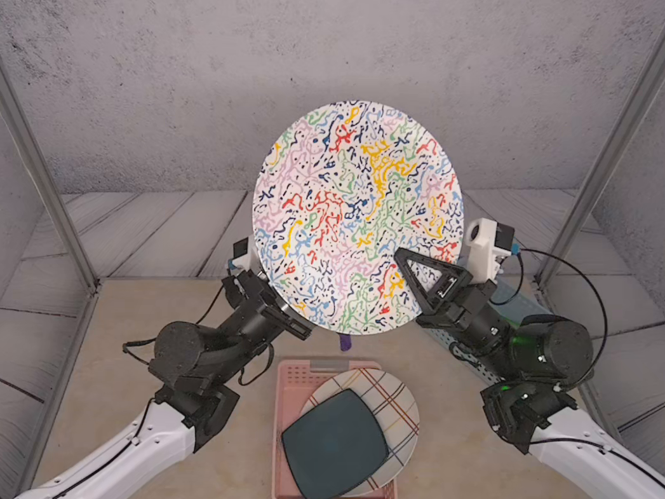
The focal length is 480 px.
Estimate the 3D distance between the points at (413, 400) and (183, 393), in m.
0.496
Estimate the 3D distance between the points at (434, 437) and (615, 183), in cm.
65.6
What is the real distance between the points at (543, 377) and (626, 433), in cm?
66.4
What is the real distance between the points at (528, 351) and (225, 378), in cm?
34.1
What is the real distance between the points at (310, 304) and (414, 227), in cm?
15.3
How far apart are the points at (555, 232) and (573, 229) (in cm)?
4.5
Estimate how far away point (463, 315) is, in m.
0.514
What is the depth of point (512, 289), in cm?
110.6
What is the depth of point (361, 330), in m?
0.535
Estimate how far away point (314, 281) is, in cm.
52.3
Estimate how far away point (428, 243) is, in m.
0.560
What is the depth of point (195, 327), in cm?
49.6
